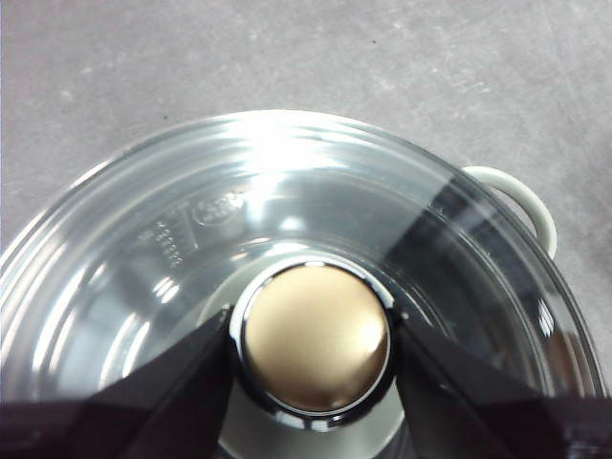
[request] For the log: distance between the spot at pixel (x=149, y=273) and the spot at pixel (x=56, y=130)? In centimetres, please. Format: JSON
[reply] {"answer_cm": 23.0}
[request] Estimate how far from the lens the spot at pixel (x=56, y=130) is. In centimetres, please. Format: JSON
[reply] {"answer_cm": 36.3}
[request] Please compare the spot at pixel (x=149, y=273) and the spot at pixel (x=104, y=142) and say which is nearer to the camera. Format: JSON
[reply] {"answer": "spot at pixel (x=149, y=273)"}
